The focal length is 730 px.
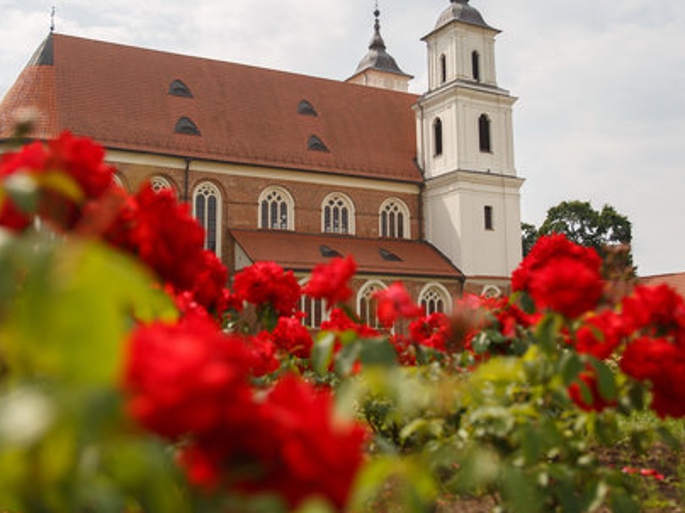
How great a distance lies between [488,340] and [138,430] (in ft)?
7.88

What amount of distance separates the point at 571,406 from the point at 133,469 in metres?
1.87

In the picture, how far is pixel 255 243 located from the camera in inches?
950

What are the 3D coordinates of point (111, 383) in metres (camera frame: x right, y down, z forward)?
(-0.31, 0.17, 0.98)

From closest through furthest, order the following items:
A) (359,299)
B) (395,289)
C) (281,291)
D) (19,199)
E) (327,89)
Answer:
(19,199), (395,289), (281,291), (359,299), (327,89)

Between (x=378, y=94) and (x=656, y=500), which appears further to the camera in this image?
(x=378, y=94)

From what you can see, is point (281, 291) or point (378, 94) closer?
point (281, 291)

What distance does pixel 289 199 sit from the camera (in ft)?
86.1

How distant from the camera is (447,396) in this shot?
2.42m

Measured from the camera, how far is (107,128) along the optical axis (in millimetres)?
23464

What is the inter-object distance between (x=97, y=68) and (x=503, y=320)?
24119mm

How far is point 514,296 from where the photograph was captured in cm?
333

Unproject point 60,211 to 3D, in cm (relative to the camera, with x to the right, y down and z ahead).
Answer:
(-67, -11, 174)

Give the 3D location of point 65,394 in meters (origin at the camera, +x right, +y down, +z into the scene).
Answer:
(-0.35, 0.17, 0.95)

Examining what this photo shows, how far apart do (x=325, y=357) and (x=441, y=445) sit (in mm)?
762

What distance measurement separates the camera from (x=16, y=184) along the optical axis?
1.32 m

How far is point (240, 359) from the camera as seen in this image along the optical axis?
4.45 ft

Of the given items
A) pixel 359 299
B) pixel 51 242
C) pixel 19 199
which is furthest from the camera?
pixel 359 299

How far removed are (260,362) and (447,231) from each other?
2538 centimetres

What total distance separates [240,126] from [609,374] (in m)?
24.9

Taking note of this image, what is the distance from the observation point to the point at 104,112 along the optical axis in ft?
77.9

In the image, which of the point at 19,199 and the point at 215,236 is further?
the point at 215,236

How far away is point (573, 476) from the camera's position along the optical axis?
2.38 metres
